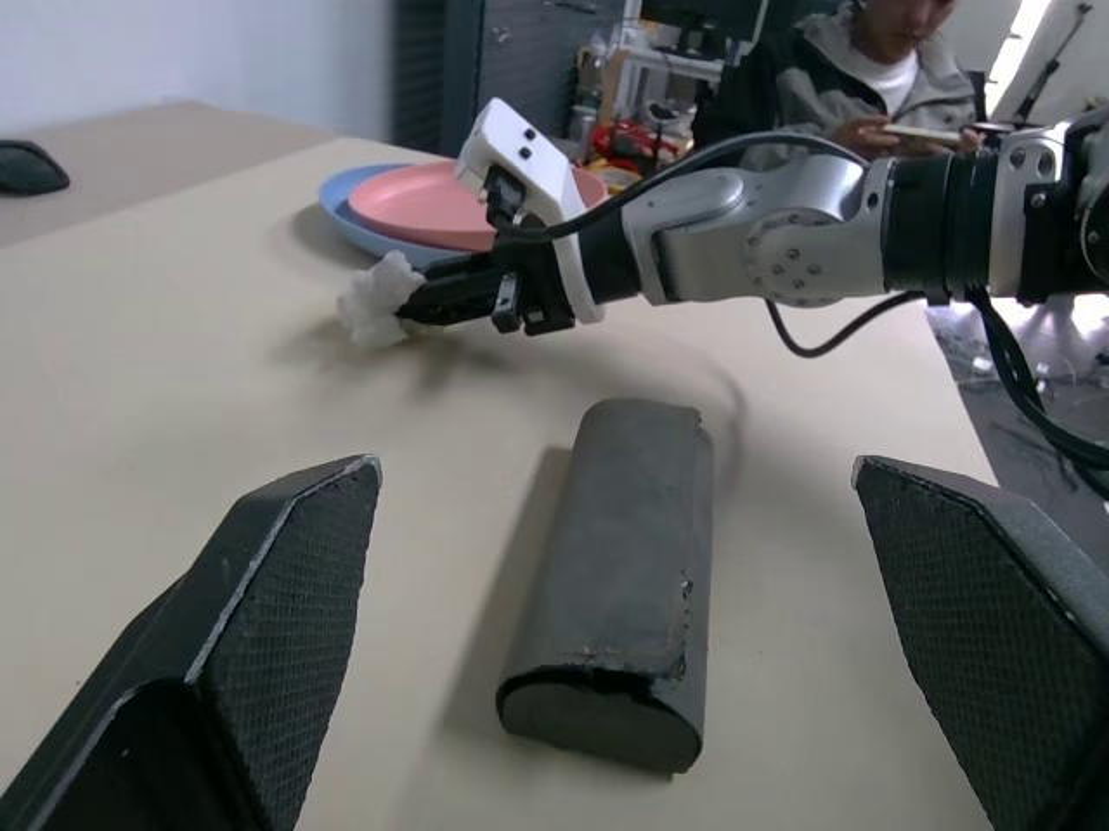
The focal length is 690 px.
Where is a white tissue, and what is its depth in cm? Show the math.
Position in the image: (378, 289)
Edges: (347, 326), (423, 279)
Size in pixels = √((423 − 347)² + (326 − 279)²) = 89 px
Physical size ≈ 5.2 cm
Distance from the camera = focal length × physical size / size in pixels = 690 × 5.2 / 89 = 40.3 cm
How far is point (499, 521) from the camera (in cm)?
28.4
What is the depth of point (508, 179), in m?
0.317
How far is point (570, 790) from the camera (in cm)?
19.4
